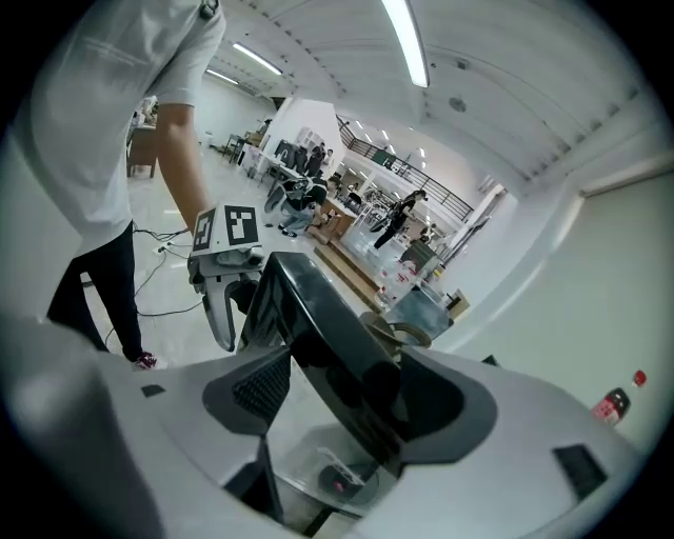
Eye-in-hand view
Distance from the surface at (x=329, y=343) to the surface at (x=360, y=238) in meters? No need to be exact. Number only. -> 3.8
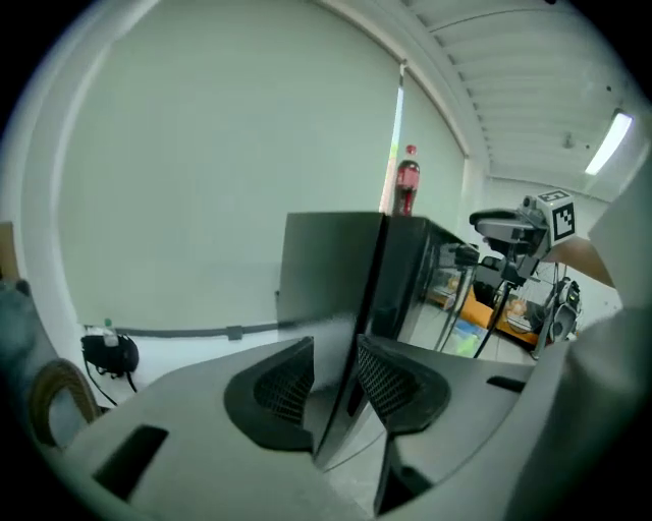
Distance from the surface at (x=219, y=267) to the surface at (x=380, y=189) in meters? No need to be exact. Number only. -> 1.0
